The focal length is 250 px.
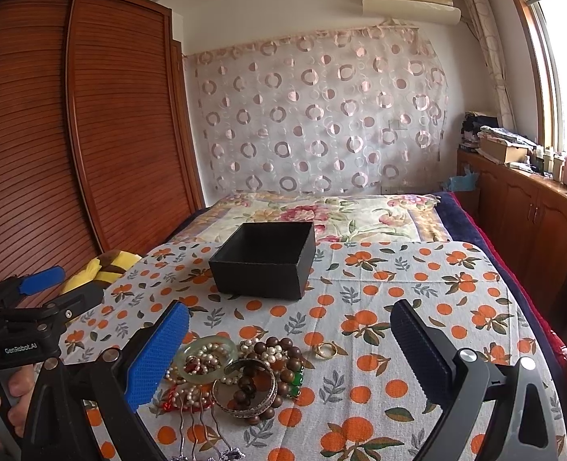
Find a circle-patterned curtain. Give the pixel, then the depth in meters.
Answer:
(320, 115), 1.956 meters

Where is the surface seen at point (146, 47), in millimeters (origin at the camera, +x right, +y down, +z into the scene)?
(-742, -980, 903)

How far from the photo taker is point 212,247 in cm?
49.8

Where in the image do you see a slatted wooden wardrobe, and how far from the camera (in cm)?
(91,123), 70.6 cm

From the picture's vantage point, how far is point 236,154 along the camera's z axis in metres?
2.268

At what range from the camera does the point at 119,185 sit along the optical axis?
0.909 m

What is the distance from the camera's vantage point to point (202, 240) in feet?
3.475

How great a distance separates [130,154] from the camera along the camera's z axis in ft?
3.144

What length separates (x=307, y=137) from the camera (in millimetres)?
2061

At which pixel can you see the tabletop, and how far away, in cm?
[412, 284], 30.4 cm

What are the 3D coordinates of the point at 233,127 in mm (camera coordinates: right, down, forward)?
(-474, -963, 2160)

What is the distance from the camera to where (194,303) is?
338mm

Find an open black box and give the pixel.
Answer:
[266, 260]

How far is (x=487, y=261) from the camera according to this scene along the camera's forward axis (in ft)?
0.994

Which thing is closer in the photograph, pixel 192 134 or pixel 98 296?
pixel 98 296

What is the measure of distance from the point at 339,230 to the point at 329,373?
92.0 cm

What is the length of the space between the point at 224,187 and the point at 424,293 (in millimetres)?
2345

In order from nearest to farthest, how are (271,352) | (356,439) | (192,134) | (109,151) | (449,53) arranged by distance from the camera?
(356,439)
(271,352)
(109,151)
(449,53)
(192,134)

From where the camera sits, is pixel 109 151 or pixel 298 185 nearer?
pixel 109 151

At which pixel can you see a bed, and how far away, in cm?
(332, 212), 127.8 cm

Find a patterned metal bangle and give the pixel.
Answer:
(245, 389)

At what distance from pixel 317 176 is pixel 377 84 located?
99.7 centimetres

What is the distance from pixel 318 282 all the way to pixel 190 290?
0.659 feet
